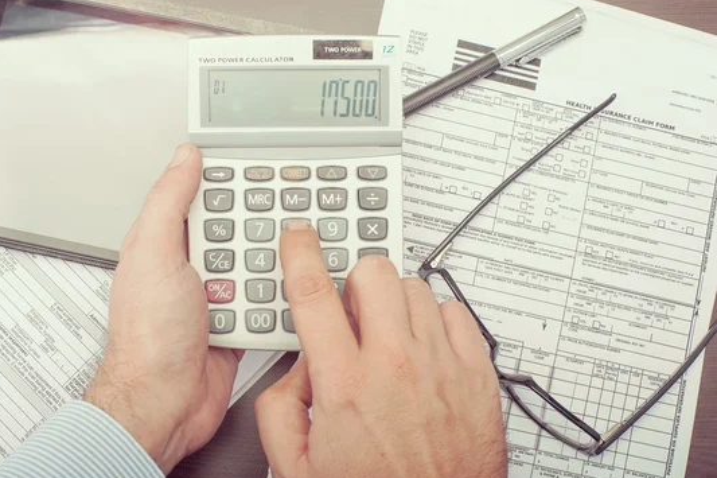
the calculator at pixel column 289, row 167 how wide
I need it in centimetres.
Probably around 10.7 cm.
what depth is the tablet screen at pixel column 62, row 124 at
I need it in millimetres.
Around 458 mm.
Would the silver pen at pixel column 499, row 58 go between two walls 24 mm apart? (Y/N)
Y
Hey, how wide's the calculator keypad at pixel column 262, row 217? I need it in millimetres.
81 mm, roughly.
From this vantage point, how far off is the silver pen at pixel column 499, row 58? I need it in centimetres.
The camera is 46.5 cm from the silver pen at pixel column 499, row 58.
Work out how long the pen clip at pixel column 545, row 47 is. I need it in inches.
1.8 in or so.
